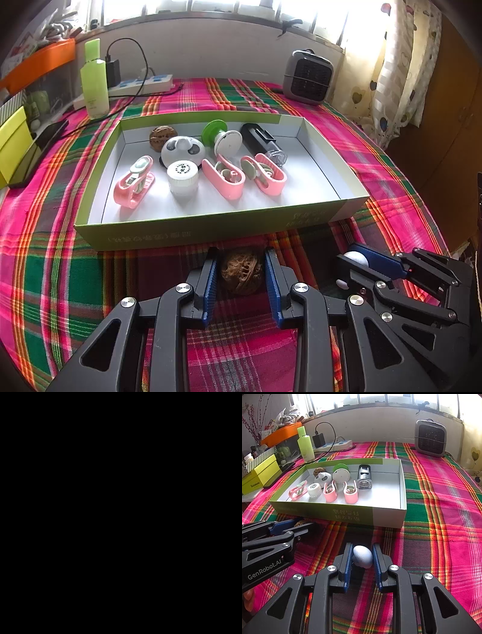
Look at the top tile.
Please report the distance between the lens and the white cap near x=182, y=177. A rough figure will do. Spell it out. fourteen centimetres
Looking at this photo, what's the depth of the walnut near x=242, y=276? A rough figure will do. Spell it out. ten centimetres
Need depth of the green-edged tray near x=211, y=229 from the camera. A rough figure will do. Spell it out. twelve centimetres
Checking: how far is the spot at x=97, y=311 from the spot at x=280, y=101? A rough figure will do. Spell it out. forty-five centimetres
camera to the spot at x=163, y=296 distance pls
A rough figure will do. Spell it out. seven centimetres
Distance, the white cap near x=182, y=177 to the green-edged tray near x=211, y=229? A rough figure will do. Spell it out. five centimetres
